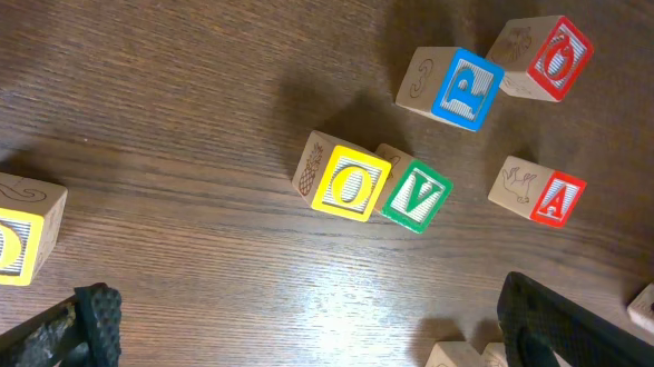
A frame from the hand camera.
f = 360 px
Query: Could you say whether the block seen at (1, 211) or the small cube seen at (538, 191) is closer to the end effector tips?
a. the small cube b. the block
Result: b
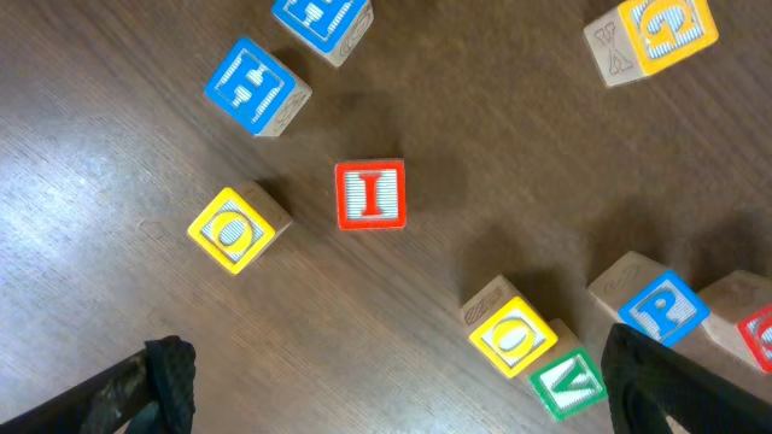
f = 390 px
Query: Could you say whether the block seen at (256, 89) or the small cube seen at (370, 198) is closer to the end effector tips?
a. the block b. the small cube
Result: b
